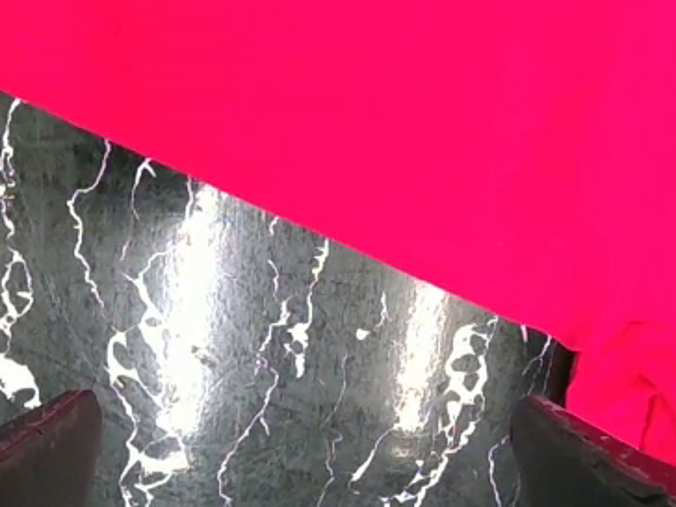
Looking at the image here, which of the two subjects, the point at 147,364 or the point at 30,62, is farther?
the point at 147,364

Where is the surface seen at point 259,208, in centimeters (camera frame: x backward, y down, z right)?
(-31.0, -1.8, -3.4)

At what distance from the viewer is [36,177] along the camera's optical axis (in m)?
0.28

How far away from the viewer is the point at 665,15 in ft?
1.14

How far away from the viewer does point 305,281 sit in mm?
325

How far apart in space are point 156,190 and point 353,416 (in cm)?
14.6

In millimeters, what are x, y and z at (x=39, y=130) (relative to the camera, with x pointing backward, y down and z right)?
(-273, -46, -112)

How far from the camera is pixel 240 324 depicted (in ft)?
1.05

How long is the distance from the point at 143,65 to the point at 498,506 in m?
0.29

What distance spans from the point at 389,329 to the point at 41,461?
245 mm

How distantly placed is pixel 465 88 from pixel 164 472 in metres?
0.22

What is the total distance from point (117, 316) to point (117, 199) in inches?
1.94

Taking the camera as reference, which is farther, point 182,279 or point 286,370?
point 286,370

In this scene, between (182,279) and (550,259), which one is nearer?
(182,279)

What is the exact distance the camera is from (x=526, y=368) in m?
0.38

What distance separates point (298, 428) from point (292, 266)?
81 millimetres

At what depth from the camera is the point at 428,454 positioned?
0.37 metres

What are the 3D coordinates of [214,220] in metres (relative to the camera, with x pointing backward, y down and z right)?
(-0.304, -0.014, -0.052)

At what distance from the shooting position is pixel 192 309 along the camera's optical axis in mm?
310

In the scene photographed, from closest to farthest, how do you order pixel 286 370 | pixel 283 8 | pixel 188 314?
pixel 283 8 < pixel 188 314 < pixel 286 370

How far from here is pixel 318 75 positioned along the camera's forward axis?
0.30 metres

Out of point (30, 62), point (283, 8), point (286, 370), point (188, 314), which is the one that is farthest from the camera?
point (286, 370)

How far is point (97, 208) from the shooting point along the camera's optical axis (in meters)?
0.29
